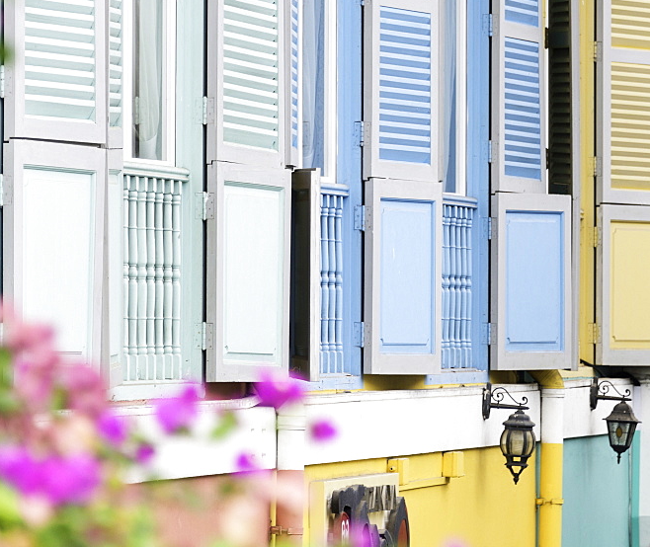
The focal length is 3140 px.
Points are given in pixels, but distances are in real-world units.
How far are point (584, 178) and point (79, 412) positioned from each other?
1724 cm

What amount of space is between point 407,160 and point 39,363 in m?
12.7

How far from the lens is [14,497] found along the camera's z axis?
2.42 m

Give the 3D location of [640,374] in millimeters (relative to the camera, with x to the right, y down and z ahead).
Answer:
(2100, 674, 20898)

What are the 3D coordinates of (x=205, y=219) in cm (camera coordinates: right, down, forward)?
(-49, -22, 1283)

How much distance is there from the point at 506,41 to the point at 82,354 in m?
6.80

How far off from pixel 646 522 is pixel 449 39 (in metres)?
5.14

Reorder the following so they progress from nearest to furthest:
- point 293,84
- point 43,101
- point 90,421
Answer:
point 90,421 < point 43,101 < point 293,84

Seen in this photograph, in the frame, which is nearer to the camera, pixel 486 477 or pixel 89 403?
pixel 89 403

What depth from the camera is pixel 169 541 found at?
9.19 ft

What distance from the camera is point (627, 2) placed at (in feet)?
66.2

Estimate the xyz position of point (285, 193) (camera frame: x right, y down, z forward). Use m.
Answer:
(-0.17, -0.34, 13.40)

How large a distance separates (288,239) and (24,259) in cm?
276

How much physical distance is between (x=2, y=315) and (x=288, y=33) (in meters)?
10.6

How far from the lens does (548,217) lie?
707 inches

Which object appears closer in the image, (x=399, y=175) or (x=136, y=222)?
(x=136, y=222)

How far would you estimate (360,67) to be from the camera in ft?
50.3

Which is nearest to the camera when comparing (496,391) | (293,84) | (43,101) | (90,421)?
(90,421)

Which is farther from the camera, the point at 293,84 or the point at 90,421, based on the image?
the point at 293,84

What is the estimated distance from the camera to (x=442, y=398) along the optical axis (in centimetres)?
1628

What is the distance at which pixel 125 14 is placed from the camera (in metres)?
12.4

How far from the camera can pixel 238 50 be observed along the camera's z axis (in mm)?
13183

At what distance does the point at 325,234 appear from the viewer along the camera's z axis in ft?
48.6
